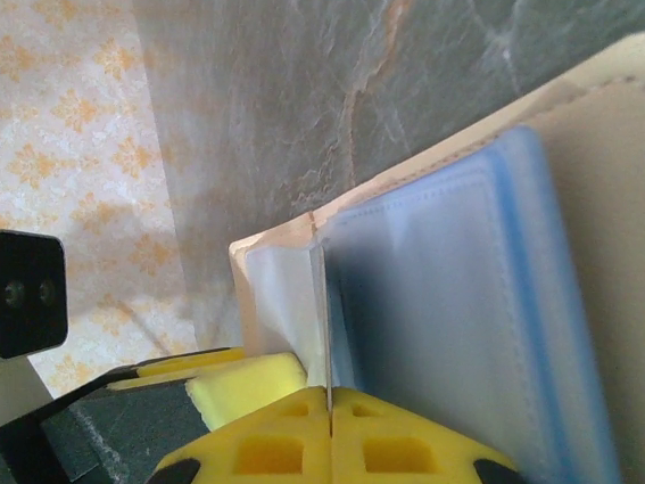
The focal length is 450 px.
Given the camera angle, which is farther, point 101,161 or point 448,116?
point 101,161

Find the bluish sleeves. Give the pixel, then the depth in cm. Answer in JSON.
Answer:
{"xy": [456, 316], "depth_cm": 7.7}

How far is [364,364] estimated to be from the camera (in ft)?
0.363

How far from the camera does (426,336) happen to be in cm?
8.5

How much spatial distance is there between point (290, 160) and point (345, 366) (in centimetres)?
6.8

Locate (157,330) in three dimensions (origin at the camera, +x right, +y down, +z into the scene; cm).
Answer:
(-23.6, 12.7, 64.1)

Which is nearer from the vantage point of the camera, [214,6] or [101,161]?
[214,6]

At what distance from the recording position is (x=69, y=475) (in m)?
0.135

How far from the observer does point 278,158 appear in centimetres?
15.8

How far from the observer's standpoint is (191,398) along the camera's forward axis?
0.429ft

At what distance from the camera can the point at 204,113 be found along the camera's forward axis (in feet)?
0.873

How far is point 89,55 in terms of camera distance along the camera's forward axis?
627mm

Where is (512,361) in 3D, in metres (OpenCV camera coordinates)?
(0.029, 0.018, 0.066)

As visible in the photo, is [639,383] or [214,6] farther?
[214,6]

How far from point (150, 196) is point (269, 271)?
0.545 meters

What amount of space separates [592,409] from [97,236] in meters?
0.661

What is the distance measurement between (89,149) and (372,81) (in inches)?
24.86

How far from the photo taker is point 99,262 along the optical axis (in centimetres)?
61.9
